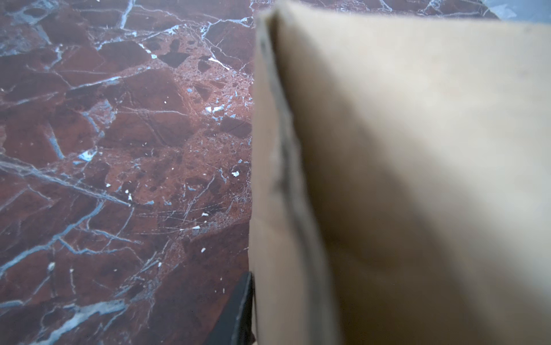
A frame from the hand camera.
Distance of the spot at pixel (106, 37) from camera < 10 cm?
Nope
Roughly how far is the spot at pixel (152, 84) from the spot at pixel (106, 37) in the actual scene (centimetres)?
~8.2 cm
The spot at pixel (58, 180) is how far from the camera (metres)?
~0.153 m
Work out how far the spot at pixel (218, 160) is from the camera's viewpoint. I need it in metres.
~0.181 m
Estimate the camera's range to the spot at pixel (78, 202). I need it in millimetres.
~150 mm
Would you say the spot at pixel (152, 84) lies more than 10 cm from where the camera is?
Yep
